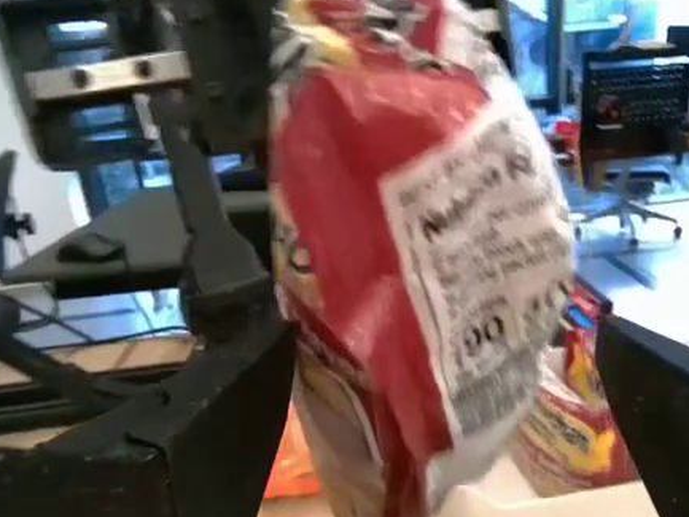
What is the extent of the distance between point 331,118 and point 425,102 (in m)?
0.015

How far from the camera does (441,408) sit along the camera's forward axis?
8.9 centimetres

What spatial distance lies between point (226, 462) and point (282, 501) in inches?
15.42

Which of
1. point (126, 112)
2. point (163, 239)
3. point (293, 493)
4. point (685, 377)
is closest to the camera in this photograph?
point (685, 377)

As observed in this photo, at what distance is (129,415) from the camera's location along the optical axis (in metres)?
0.067

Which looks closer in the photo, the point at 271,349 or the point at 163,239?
the point at 271,349

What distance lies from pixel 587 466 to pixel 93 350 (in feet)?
2.072

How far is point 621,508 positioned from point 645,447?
0.972ft

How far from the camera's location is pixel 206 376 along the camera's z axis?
0.255ft

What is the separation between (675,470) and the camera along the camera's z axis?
7.5 cm

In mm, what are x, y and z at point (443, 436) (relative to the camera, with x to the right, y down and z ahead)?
(18, 32, 90)

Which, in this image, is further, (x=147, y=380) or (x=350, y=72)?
(x=147, y=380)

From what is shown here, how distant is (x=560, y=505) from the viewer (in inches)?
12.62

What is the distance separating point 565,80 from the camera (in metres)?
3.327

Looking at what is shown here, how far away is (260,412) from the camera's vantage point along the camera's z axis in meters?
0.089

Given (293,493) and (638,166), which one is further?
(638,166)

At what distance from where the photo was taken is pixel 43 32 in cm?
18.6

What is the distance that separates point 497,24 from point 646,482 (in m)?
0.179

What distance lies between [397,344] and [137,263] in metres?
0.829

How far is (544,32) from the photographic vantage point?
10.673 feet

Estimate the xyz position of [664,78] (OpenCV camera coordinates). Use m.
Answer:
(1.257, -0.709, 1.881)

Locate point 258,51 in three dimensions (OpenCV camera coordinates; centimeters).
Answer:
(-2.8, -6.8, 17.2)

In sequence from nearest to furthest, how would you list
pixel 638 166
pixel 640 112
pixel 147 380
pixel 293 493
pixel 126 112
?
pixel 126 112 → pixel 293 493 → pixel 147 380 → pixel 640 112 → pixel 638 166
